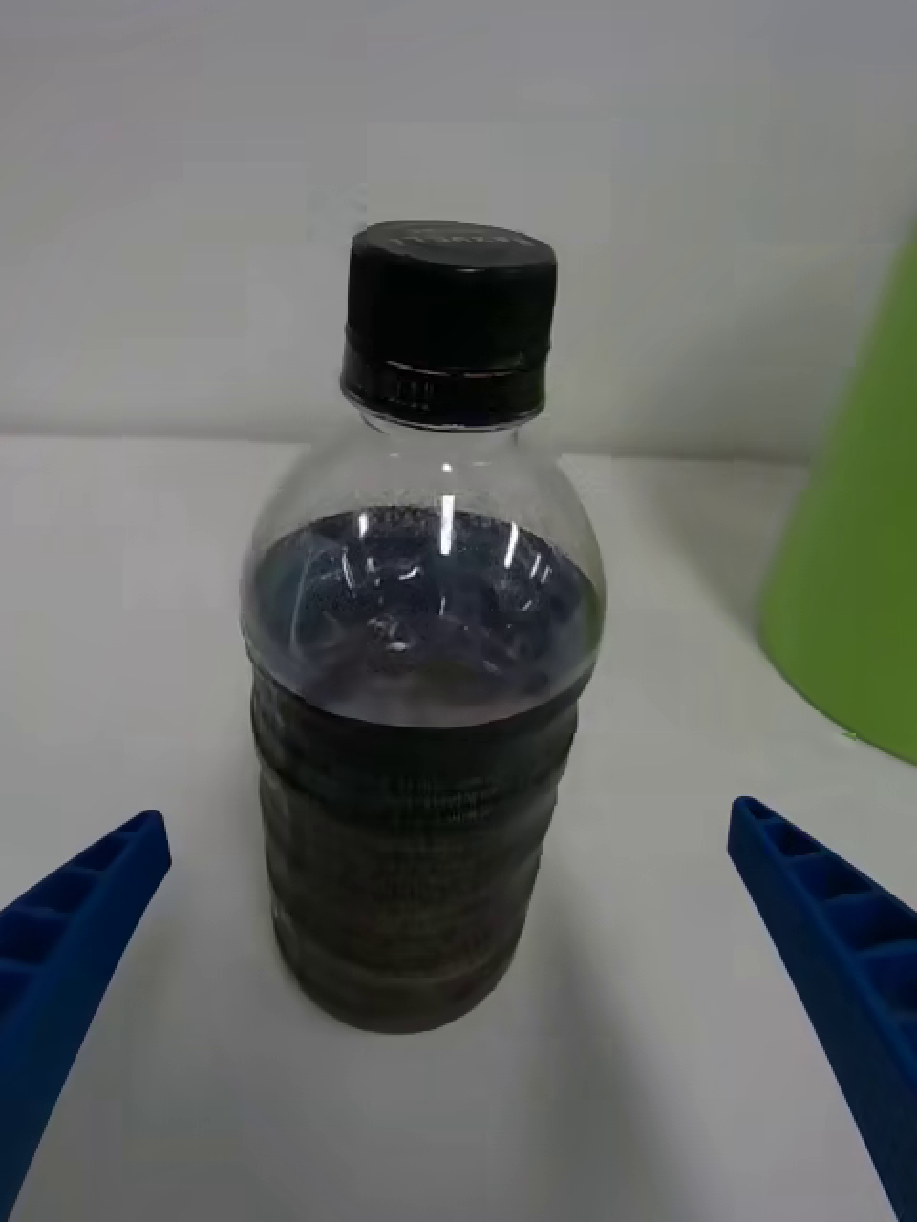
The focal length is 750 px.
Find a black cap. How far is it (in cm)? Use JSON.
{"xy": [449, 291], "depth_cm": 9.9}
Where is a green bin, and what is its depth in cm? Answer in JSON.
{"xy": [853, 573], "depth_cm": 28.1}
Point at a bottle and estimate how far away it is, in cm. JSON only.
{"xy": [423, 716], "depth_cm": 12.3}
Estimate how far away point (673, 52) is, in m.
0.356
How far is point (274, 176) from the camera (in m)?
0.371
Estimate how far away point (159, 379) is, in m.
0.424
